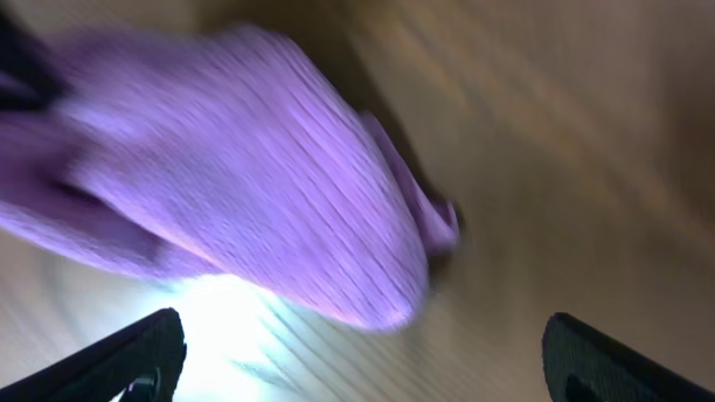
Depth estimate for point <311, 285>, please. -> Depth: 18.8 cm.
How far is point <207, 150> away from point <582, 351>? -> Looks like 16.8 cm.
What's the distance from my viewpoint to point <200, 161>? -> I'd say 18.2 cm.
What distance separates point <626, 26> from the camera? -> About 18.9 cm.
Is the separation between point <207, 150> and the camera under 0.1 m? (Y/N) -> N
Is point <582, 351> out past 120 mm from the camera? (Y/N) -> N
